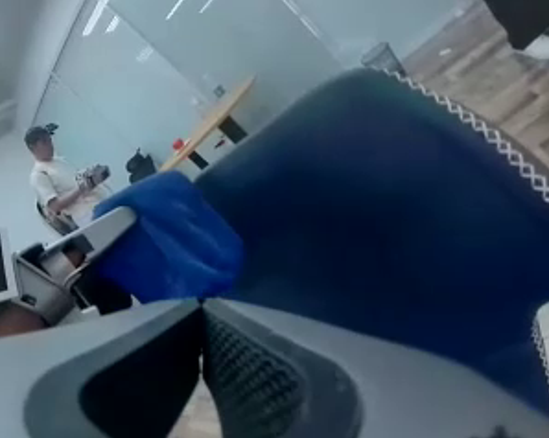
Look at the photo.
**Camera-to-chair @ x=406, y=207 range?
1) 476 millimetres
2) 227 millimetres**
2) 227 millimetres

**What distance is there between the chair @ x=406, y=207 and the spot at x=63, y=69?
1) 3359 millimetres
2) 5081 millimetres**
1) 3359 millimetres

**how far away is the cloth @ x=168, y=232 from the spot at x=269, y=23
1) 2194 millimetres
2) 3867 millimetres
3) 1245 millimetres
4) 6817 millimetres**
1) 2194 millimetres

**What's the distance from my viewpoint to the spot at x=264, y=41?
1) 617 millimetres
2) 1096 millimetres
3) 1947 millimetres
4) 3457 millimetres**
3) 1947 millimetres

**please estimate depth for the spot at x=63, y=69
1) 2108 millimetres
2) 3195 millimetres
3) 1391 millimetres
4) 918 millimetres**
1) 2108 millimetres

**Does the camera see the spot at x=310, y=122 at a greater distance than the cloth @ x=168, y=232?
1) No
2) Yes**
1) No

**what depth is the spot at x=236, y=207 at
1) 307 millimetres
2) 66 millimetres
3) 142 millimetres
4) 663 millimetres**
1) 307 millimetres

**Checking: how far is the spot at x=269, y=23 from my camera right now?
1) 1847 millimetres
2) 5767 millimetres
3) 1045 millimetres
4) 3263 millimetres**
1) 1847 millimetres

